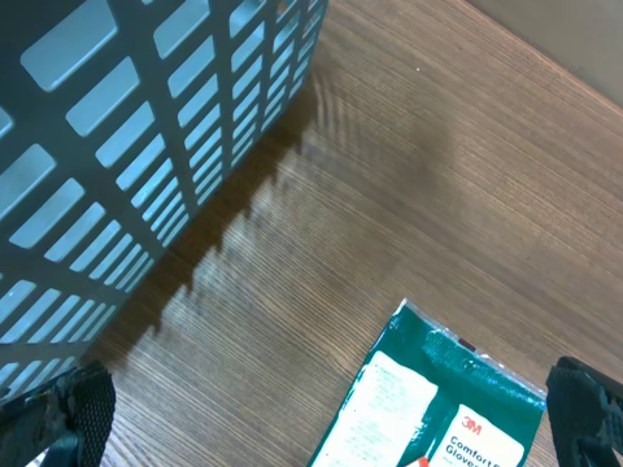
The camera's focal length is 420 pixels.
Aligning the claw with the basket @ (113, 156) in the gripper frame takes 8.0 cm to the left and 3.0 cm up.
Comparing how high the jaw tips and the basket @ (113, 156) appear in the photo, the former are lower.
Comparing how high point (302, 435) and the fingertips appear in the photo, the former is lower.
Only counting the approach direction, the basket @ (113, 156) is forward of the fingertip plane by 8.0 cm.
